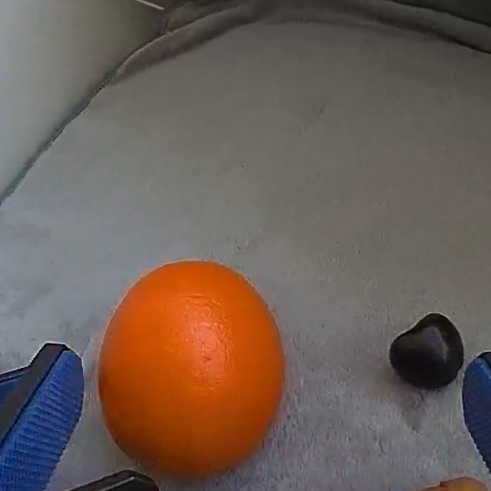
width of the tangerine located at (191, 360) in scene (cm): 6.1
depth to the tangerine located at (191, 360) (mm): 162
